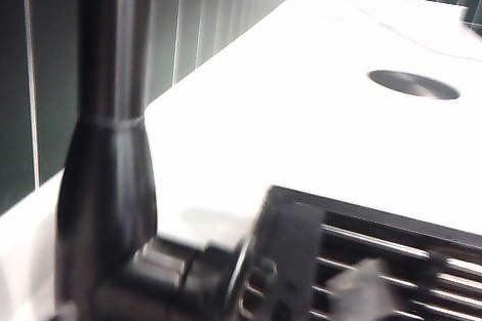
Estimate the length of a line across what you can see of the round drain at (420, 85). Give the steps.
Real size ≈ 16.1 cm
Endpoints: (368, 75), (458, 93)
Apparent size = sqrt((458 - 368)^2 + (93 - 75)^2) = 92 px
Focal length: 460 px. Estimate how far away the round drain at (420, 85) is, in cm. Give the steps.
Distance from the camera = focal length * real size / apparent size = 460 * 16.1 / 92 = 80.5 cm
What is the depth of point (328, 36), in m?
1.166
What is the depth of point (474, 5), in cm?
174.8
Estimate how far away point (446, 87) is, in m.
0.872
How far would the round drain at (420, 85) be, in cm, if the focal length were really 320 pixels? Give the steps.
Distance from the camera = focal length * real size / apparent size = 320 * 16.1 / 92 = 56.0 cm
